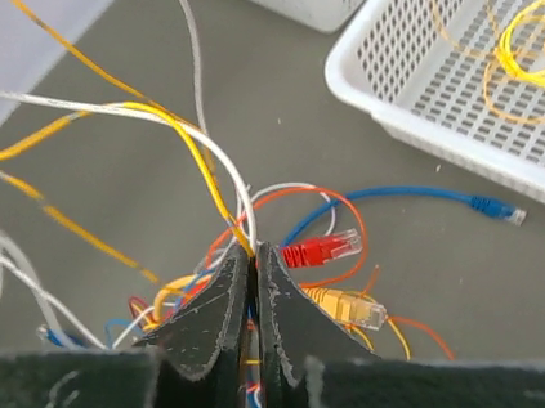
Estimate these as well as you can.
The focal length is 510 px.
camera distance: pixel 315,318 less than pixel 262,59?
Yes
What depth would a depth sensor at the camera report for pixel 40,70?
0.680 meters
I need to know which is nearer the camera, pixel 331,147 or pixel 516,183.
Pixel 516,183
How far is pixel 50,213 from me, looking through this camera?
0.557 meters
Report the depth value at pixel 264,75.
0.557 meters
